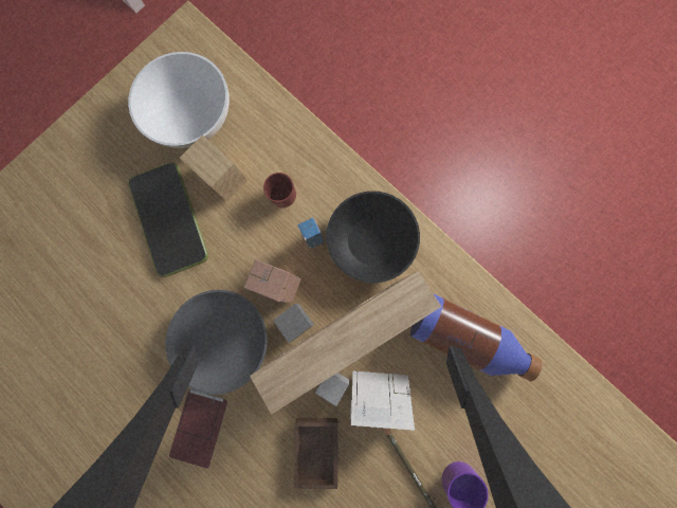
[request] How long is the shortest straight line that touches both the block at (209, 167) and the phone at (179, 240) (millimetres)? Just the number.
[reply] 23
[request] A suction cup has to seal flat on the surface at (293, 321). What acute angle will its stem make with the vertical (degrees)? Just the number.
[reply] 0
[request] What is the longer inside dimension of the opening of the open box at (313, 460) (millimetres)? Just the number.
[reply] 67
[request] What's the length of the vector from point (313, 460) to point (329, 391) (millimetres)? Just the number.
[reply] 96
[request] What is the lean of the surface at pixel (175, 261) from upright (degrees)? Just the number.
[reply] 90
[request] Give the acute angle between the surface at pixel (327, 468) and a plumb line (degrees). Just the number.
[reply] 90
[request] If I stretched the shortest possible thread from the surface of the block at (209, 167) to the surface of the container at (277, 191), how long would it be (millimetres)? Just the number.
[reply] 35
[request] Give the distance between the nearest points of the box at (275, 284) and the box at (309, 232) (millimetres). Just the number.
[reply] 42
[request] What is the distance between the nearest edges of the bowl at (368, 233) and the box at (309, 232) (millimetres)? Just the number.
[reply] 5
